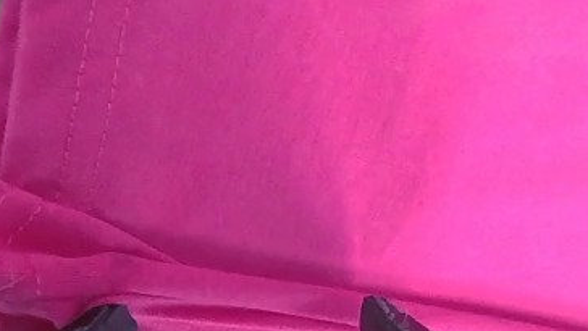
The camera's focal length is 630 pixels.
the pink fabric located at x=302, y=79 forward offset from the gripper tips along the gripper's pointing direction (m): 0.04
